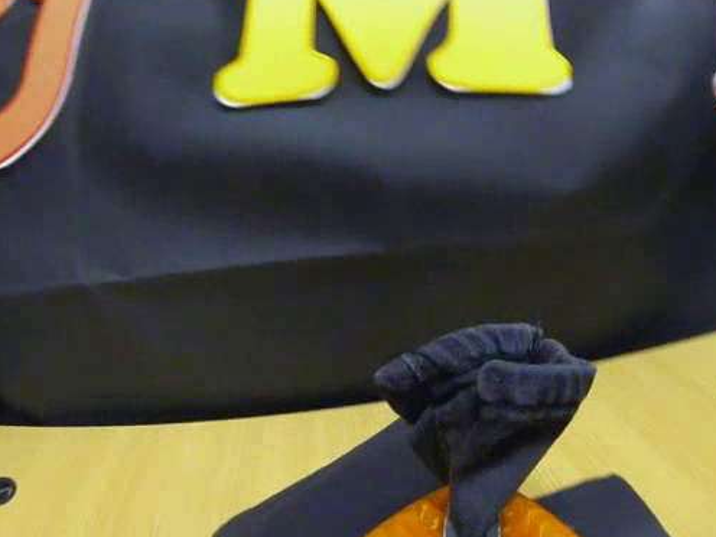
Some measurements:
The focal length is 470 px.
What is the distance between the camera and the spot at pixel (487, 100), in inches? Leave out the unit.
15.6
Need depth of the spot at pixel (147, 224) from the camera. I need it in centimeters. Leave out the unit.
42.3
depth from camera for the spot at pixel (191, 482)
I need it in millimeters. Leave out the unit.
368
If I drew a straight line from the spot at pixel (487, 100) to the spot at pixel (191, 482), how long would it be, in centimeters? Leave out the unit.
48.6
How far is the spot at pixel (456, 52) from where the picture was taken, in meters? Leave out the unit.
0.383
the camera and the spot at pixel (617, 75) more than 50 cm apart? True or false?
False.
